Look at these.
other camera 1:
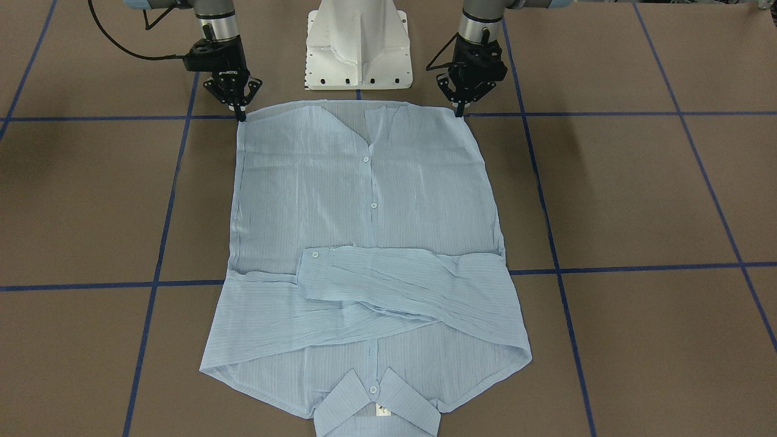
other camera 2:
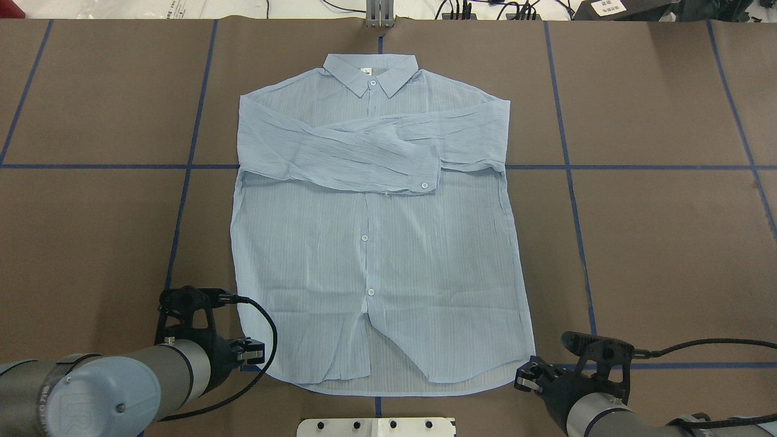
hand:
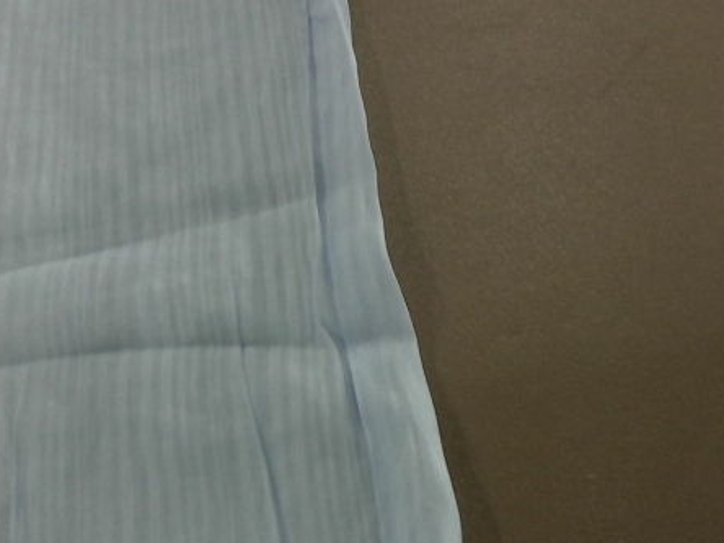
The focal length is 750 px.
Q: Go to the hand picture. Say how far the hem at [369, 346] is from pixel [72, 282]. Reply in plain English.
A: Estimated: 8.4 cm.
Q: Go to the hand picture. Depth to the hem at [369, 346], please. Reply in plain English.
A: Close to 18.5 cm.
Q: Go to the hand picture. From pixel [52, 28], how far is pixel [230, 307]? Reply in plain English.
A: 12.5 cm
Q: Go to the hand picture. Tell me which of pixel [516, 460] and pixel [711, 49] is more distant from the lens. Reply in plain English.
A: That would be pixel [711, 49].
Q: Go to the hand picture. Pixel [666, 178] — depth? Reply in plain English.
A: It's roughly 19.8 cm from the lens.
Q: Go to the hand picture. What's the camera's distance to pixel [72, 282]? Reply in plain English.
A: Estimated at 20.7 cm.
